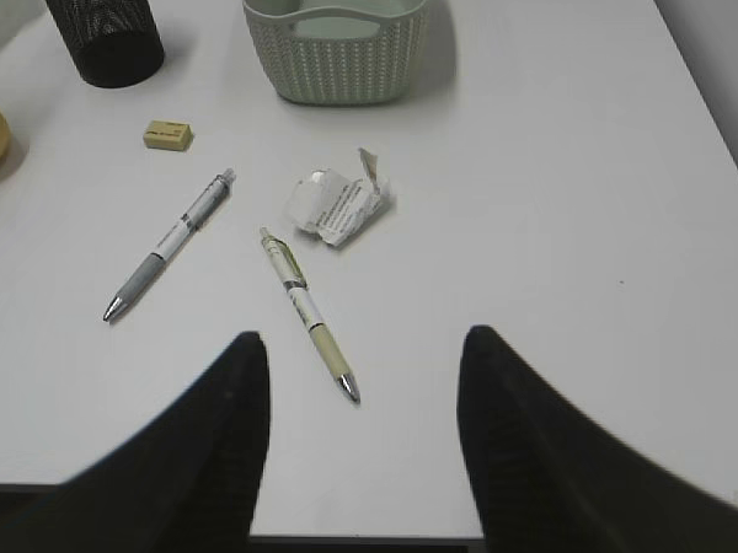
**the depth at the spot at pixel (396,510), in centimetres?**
The depth is 32.4 centimetres.

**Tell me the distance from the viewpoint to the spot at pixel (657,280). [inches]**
Close to 15.8 inches.

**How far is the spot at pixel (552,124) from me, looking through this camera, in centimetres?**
It's 49.2 centimetres away.

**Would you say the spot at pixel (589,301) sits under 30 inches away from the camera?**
Yes.

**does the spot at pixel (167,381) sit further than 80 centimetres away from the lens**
No.

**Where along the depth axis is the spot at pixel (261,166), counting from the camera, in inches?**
It's about 18.6 inches away.

